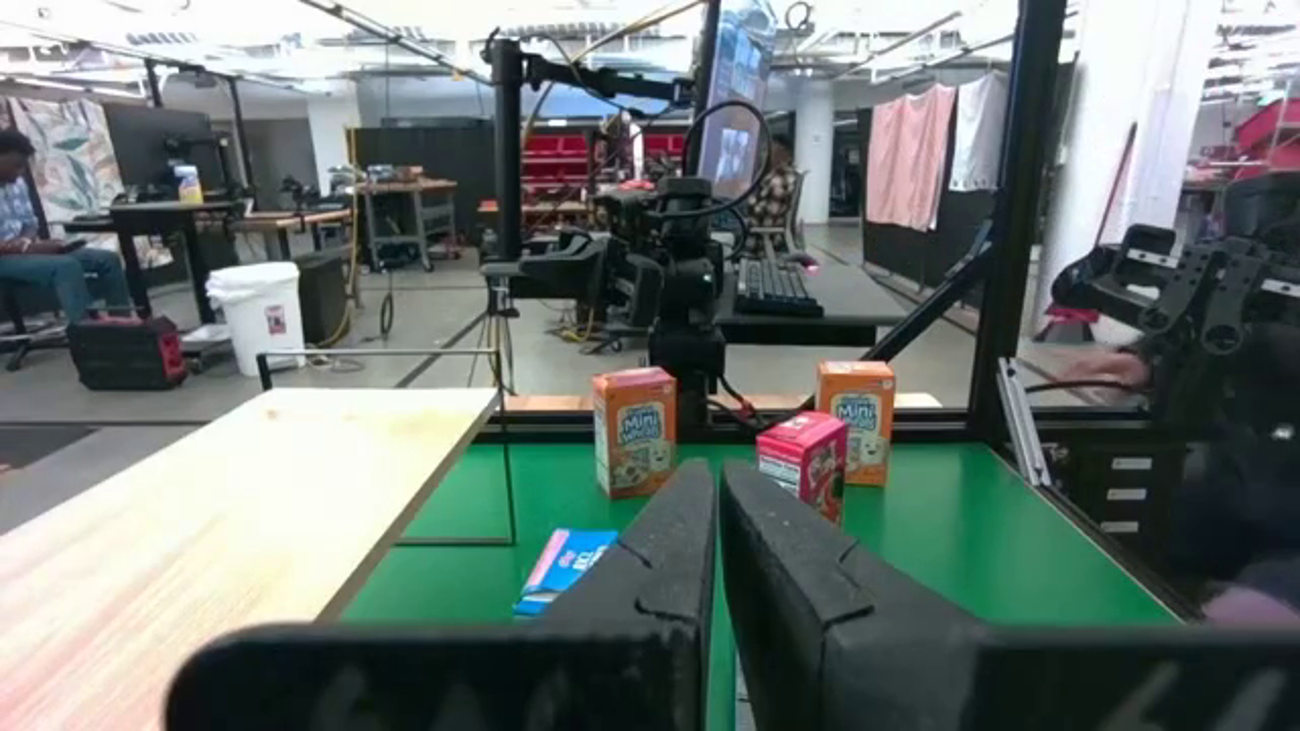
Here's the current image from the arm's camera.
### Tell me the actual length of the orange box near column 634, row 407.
about 12.7 cm

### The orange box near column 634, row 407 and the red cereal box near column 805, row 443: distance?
about 19.8 cm

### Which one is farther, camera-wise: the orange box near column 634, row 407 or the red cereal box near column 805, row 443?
the orange box

